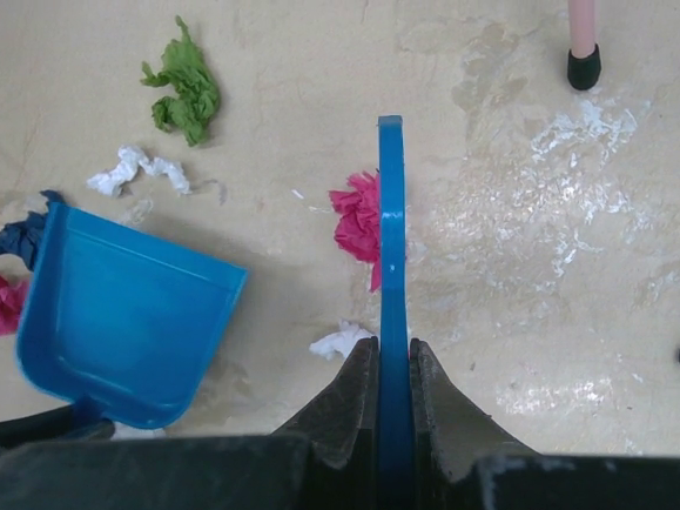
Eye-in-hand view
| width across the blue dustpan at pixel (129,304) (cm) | 11.7 |
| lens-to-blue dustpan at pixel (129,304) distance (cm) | 32.3 |
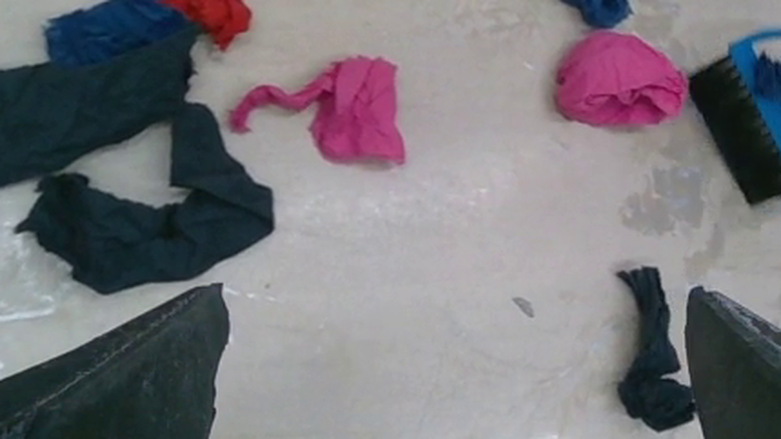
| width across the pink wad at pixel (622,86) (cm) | 4.9 |
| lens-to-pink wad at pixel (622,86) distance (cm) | 41.1 |
